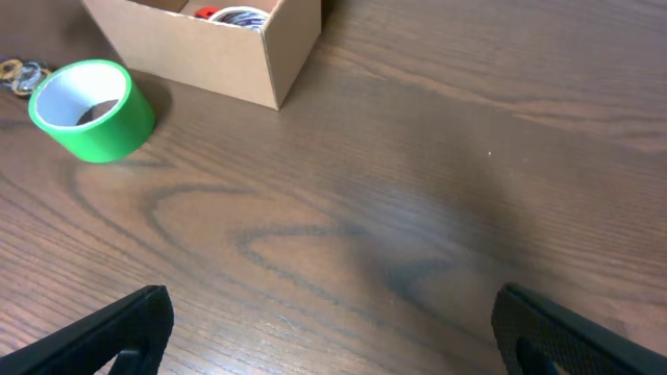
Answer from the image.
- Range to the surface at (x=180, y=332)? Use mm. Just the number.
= 260
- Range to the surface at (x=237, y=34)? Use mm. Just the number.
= 280
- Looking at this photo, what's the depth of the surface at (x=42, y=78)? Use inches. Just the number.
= 14.7
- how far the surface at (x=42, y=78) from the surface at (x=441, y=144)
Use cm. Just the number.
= 44.0
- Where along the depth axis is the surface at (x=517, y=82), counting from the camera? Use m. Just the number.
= 0.381
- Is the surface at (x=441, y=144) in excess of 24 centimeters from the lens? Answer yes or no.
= yes
